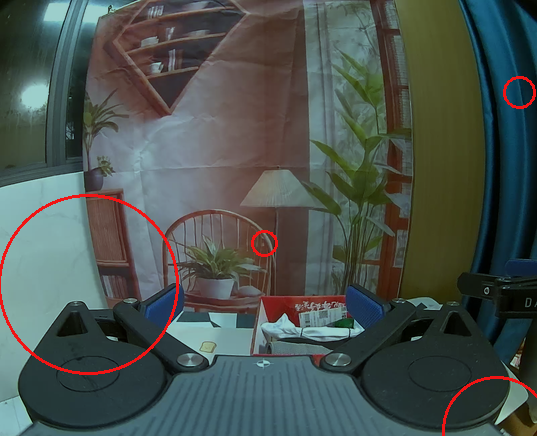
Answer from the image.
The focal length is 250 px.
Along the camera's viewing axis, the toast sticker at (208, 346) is 22.7 inches out.
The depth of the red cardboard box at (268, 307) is 23.9 inches.
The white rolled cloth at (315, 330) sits 20.9 inches from the camera.
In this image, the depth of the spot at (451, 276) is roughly 29.7 inches.
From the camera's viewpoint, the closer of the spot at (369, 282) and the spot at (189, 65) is the spot at (189, 65).
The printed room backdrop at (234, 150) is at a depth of 28.9 inches.
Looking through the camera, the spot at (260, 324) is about 20.6 inches away.
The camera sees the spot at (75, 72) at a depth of 30.1 inches.
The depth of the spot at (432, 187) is 28.4 inches.
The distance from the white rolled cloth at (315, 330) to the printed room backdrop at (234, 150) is 21.7 inches.
